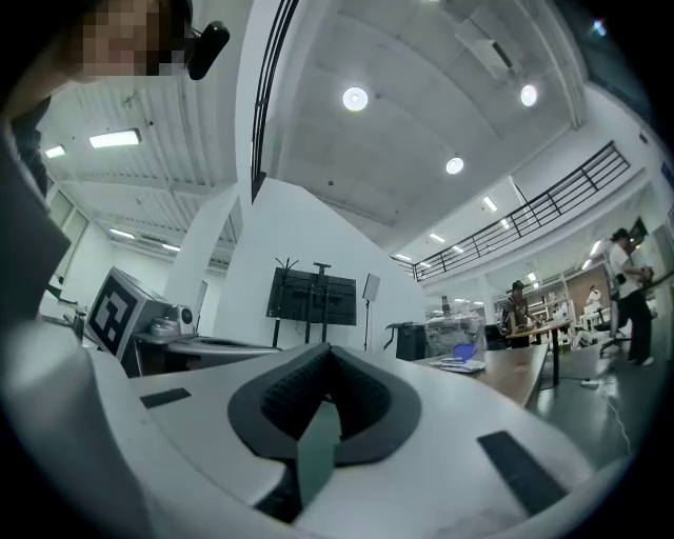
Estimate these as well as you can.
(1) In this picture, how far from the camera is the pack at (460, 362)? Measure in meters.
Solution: The pack at (460, 362) sits about 0.454 meters away.
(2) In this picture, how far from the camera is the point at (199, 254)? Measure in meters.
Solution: The point at (199, 254) sits about 1.175 meters away.
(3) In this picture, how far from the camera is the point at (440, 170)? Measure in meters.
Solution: The point at (440, 170) sits about 3.907 meters away.
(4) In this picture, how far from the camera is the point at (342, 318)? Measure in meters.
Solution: The point at (342, 318) sits about 2.072 meters away.
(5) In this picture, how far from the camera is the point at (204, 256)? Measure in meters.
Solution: The point at (204, 256) sits about 1.228 meters away.
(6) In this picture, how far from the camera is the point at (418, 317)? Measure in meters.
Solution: The point at (418, 317) sits about 3.032 meters away.
